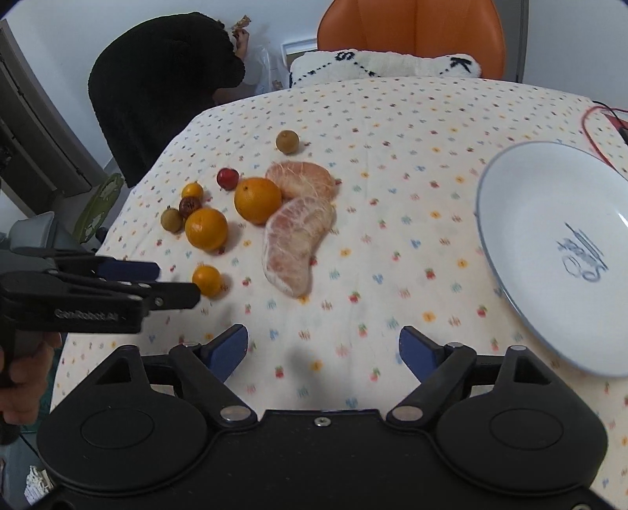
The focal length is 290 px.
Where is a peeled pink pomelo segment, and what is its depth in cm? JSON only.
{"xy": [295, 229], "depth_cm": 23.0}
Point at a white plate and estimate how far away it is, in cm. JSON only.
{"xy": [552, 209], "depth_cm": 19.3}
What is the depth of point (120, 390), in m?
0.055
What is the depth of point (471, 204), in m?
0.222
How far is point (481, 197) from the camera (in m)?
0.179
